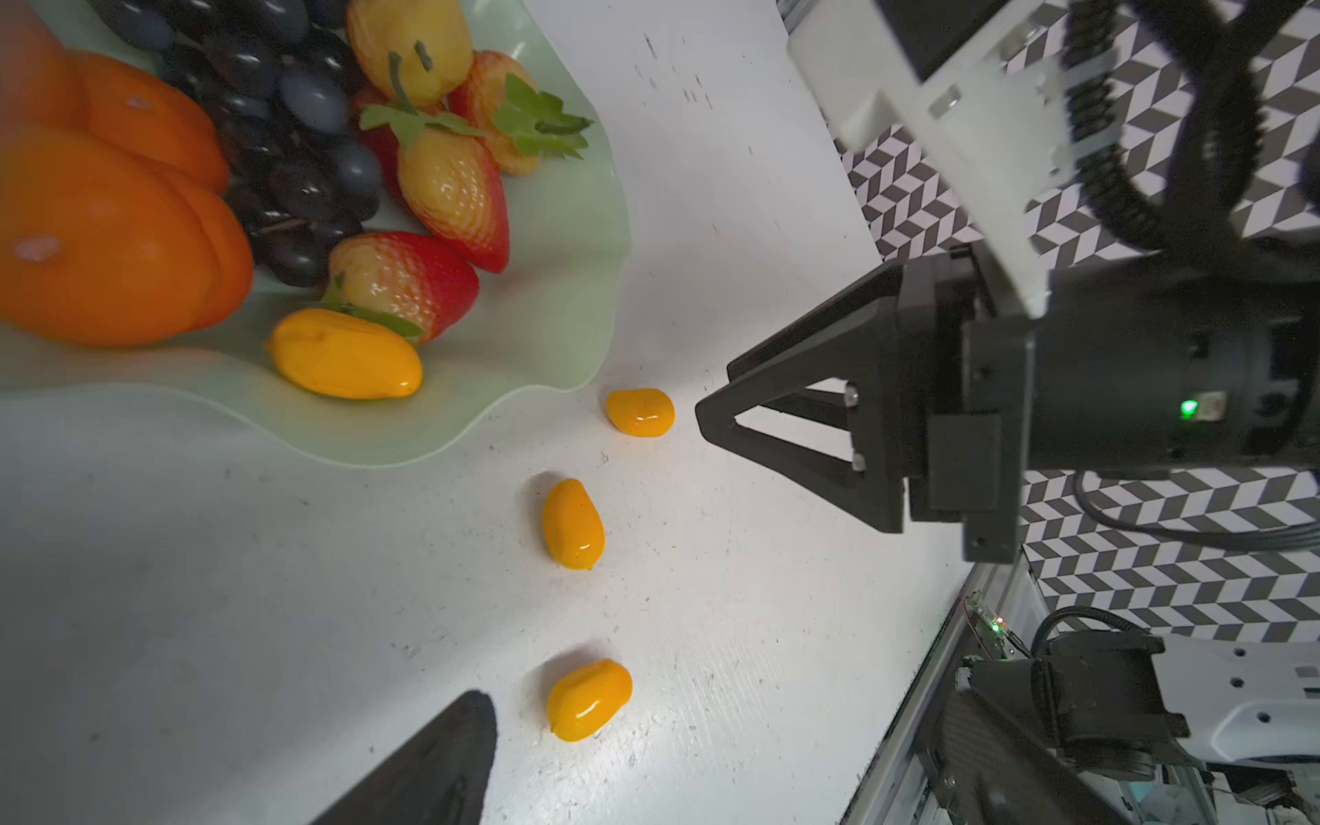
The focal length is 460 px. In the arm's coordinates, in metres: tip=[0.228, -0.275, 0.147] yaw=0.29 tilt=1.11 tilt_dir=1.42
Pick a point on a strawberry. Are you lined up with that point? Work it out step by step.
Strawberry: pixel (401, 282)
Spot straight below the gripper: (488, 694)
Offset right in the image ≈ -0.070 m
Offset up in the image ≈ 0.123 m
Image right, in the arm's axes = (cos(yaw), sin(yaw)) = (cos(0.29), sin(0.29)) = (0.958, 0.286)
Image up, in the arm's axes = (-sin(yaw), cos(yaw)) = (-0.286, 0.958)
Move = offset right × image right + offset up × image up = -0.070 × (0.958, 0.286) + 0.123 × (-0.286, 0.958) = (-0.102, 0.098) m
New position = tip + move = (0.228, -0.275) + (-0.102, 0.098) = (0.126, -0.177) m
Distance to move = √((-0.102)² + 0.098²) = 0.141 m
Lined up (within 0.02 m)? 0.141 ≥ 0.02, so no
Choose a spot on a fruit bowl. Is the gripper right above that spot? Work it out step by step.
Fruit bowl: pixel (538, 324)
Spot straight below the gripper: (488, 694)
Offset right in the image ≈ -0.019 m (measured in the arm's xy plane; from this camera angle, the point appears right of the landing spot)
Offset up in the image ≈ 0.131 m
Image right, in the arm's axes = (cos(yaw), sin(yaw)) = (cos(0.29), sin(0.29)) = (0.958, 0.286)
Image up, in the arm's axes = (-sin(yaw), cos(yaw)) = (-0.286, 0.958)
Move = offset right × image right + offset up × image up = -0.019 × (0.958, 0.286) + 0.131 × (-0.286, 0.958) = (-0.056, 0.120) m
New position = tip + move = (0.228, -0.275) + (-0.056, 0.120) = (0.172, -0.155) m
Distance to move = √((-0.056)² + 0.120²) = 0.132 m
Lined up (within 0.02 m)? 0.132 ≥ 0.02, so no
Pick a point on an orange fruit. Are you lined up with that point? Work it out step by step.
Orange fruit: pixel (144, 115)
Spot straight below the gripper: (488, 694)
Offset right in the image ≈ -0.136 m
Offset up in the image ≈ 0.135 m
Image right, in the arm's axes = (cos(yaw), sin(yaw)) = (cos(0.29), sin(0.29)) = (0.958, 0.286)
Image up, in the arm's axes = (-sin(yaw), cos(yaw)) = (-0.286, 0.958)
Move = offset right × image right + offset up × image up = -0.136 × (0.958, 0.286) + 0.135 × (-0.286, 0.958) = (-0.169, 0.090) m
New position = tip + move = (0.228, -0.275) + (-0.169, 0.090) = (0.059, -0.185) m
Distance to move = √((-0.169)² + 0.090²) = 0.191 m
Lined up (within 0.02 m)? 0.191 ≥ 0.02, so no
